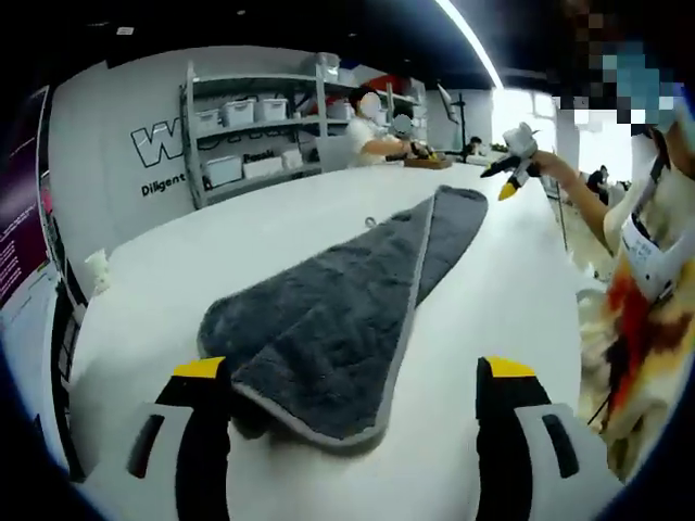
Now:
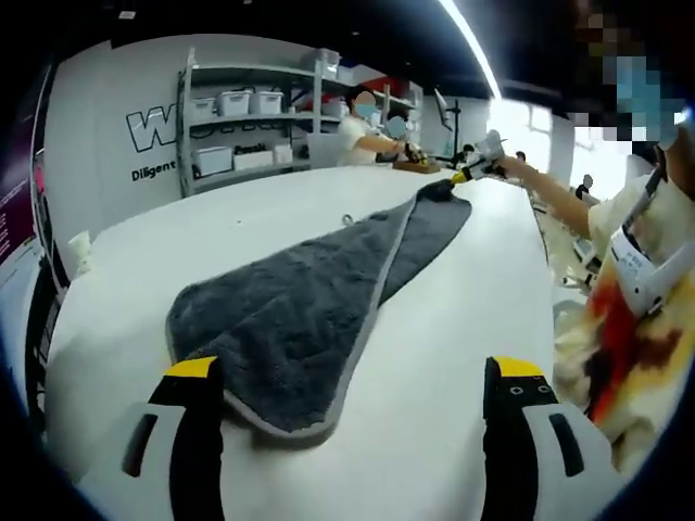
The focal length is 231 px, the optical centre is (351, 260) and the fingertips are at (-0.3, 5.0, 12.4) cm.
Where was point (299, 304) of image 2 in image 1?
[337, 312]
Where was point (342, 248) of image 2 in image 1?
[373, 252]
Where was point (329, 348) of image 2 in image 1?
[373, 355]
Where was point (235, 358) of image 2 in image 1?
[280, 371]
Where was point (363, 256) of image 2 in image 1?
[395, 259]
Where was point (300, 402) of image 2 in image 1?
[348, 409]
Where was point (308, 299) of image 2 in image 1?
[346, 305]
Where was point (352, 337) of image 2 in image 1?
[393, 341]
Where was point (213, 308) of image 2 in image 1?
[247, 322]
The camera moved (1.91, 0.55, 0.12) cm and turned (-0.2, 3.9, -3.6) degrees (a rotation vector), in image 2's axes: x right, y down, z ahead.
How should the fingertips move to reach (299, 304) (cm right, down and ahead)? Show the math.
Match in image 1: (337, 312)
Lens distortion: too large to triangulate
Depth ≈ 20.5 cm
Right of the camera ≈ -4.8 cm
Down from the camera ≈ 4.0 cm
From the fingertips = (right, down, depth) − fingertips = (-4.8, 4.0, 20.5) − (-0.3, 5.0, 12.4) = (-4.5, -1.0, 8.1) cm
Between the fingers? no
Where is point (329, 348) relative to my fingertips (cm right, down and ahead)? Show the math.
Match in image 1: (373, 355)
Lens distortion: too large to triangulate
Depth ≈ 17.9 cm
Right of the camera ≈ -1.8 cm
Down from the camera ≈ 7.3 cm
From the fingertips = (right, down, depth) − fingertips = (-1.8, 7.3, 17.9) − (-0.3, 5.0, 12.4) = (-1.5, 2.3, 5.5) cm
Between the fingers? no
